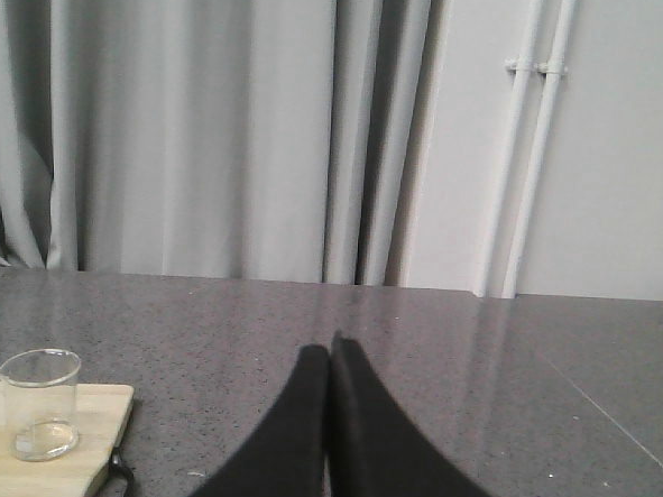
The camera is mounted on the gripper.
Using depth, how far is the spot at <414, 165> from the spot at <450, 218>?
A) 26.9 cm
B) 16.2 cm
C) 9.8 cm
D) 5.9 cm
C)
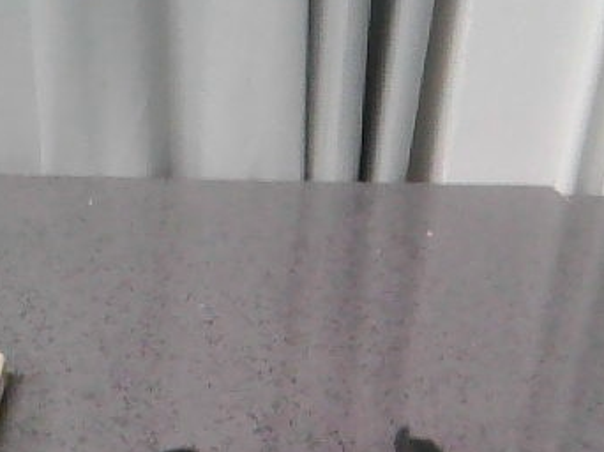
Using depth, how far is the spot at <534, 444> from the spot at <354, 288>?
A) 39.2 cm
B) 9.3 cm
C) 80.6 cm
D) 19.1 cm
D)
